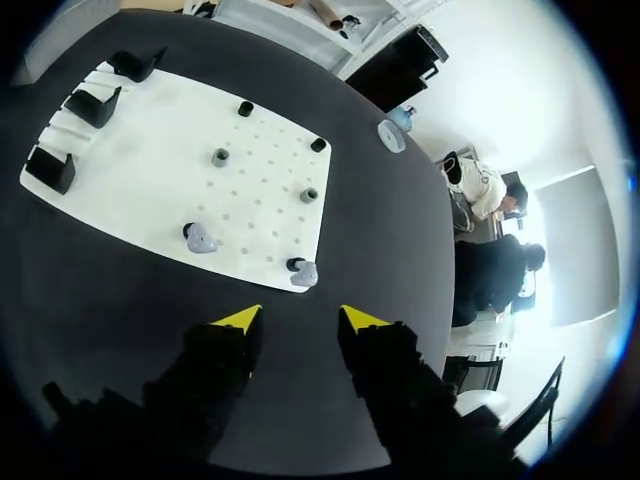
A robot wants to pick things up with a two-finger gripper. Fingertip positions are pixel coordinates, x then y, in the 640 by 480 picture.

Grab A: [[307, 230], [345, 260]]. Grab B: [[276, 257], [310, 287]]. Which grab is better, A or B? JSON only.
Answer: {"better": "B", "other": "misses"}

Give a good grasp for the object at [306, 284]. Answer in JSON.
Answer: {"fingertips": [[278, 256], [309, 288]]}

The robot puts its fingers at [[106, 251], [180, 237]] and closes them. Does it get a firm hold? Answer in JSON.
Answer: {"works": false, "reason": "finger_hits_object"}

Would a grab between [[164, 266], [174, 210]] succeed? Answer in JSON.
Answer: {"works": false, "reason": "slips"}

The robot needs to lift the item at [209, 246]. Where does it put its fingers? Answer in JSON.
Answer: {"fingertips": [[158, 250], [236, 234]]}

